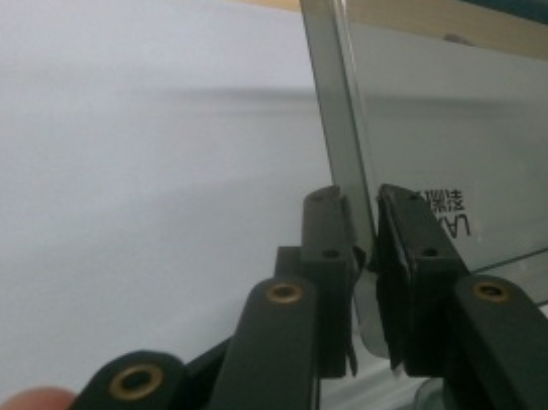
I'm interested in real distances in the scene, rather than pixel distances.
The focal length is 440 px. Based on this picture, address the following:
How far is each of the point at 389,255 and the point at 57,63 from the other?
0.411 ft

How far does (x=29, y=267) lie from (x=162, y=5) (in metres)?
0.12

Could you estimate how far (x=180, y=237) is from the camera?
0.429 feet

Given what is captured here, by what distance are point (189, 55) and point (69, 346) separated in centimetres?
11.5

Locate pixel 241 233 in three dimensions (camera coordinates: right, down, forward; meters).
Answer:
(-0.010, 0.009, 0.139)

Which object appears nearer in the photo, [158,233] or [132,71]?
[158,233]

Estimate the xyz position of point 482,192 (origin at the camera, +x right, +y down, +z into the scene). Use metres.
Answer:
(0.075, -0.004, 0.152)

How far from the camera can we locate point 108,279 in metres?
0.12

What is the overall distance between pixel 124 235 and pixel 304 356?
0.269ft

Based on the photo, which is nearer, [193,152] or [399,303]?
[399,303]

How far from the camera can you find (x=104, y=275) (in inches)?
4.61

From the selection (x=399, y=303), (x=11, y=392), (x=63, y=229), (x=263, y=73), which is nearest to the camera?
(x=399, y=303)

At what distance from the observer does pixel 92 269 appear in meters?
0.12

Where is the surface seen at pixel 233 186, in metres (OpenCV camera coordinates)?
(-0.013, -0.006, 0.148)

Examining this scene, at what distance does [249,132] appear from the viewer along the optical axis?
6.47 inches

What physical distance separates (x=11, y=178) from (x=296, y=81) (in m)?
0.12

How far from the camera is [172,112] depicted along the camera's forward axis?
0.509 ft

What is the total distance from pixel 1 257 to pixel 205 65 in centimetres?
10.0

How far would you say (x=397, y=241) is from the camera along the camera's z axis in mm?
79

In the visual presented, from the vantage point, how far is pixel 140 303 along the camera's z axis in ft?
0.38

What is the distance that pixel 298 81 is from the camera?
193 mm

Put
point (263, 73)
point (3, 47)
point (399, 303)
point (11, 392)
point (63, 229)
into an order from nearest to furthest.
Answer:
point (399, 303) < point (11, 392) < point (63, 229) < point (3, 47) < point (263, 73)

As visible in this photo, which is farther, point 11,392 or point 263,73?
point 263,73
